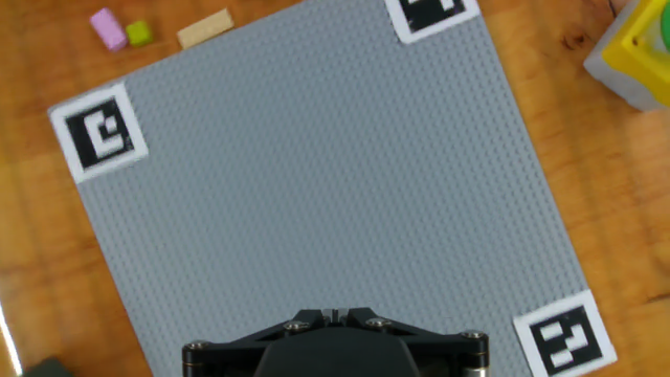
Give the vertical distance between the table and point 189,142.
About 0.0 centimetres

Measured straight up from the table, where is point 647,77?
About 5.5 centimetres

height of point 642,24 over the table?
About 6.4 centimetres

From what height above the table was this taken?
About 41.5 centimetres

